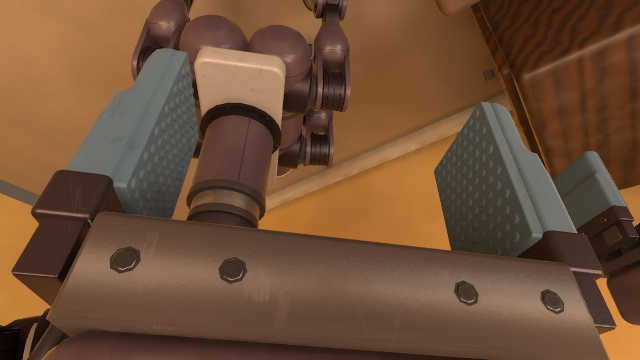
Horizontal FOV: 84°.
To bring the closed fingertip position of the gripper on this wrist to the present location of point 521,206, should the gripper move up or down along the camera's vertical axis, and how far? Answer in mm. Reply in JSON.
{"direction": "down", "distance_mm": 28}

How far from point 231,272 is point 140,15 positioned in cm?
148.5

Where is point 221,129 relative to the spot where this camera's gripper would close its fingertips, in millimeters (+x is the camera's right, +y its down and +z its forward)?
(-219, -89, 654)

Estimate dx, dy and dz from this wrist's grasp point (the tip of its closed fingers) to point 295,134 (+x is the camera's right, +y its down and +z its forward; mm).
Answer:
(-70, -102, 847)

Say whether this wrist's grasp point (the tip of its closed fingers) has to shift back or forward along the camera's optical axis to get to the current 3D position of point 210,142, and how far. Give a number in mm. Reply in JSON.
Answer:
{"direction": "forward", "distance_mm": 643}

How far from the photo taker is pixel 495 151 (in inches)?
4.26

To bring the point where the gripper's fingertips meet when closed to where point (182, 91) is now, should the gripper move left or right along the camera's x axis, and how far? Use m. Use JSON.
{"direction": "left", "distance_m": 0.045}

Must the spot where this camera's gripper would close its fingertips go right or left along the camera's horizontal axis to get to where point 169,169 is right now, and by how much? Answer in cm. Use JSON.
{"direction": "left", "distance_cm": 4.7}

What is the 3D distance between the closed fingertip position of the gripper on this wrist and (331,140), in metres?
0.915

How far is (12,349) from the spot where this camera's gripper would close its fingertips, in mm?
526

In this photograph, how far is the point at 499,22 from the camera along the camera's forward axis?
850mm

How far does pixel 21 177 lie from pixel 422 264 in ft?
8.733

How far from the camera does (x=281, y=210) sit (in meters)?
2.079

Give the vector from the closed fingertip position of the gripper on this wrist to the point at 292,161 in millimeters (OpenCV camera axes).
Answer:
(-82, -31, 892)

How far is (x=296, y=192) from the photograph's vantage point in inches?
79.87

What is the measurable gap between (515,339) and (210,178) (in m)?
0.687

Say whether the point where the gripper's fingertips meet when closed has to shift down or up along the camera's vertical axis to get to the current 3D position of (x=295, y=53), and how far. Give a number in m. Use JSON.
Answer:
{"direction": "up", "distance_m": 0.253}

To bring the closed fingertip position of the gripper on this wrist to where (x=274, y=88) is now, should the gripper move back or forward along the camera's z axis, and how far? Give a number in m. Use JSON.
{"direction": "forward", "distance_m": 0.640}

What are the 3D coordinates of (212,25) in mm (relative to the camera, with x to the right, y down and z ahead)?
(-229, -330, 766)

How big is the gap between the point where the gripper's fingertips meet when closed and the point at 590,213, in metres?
0.232
